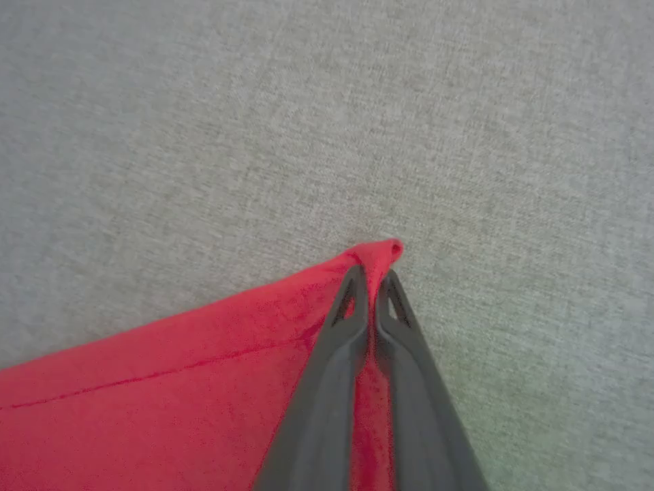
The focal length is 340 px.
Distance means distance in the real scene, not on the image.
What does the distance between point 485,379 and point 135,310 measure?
4.80 inches

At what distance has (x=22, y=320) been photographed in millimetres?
130

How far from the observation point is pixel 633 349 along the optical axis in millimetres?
100

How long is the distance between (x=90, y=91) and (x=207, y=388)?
12.6 cm

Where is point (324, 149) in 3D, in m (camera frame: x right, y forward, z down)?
(0.000, 0.124, -0.035)

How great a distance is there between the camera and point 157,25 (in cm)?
14.3

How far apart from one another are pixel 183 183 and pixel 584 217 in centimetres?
14.5

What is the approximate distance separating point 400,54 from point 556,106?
0.203 feet

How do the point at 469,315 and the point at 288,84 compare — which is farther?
the point at 288,84

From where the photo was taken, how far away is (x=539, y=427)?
0.100 metres

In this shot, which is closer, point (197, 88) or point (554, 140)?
point (554, 140)

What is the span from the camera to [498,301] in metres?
0.107

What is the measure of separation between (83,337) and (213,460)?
6.4 centimetres

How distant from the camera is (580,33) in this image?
0.121m

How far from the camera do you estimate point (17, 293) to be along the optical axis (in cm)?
13.2

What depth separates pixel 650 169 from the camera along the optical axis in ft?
0.355

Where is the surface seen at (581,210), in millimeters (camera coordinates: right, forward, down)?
(89, 109, -12)

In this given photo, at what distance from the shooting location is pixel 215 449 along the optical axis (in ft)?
0.361

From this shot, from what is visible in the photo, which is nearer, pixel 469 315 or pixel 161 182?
pixel 469 315

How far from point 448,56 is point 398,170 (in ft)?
0.167

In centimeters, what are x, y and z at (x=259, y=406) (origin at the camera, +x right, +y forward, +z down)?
(-2.1, 11.0, 5.2)
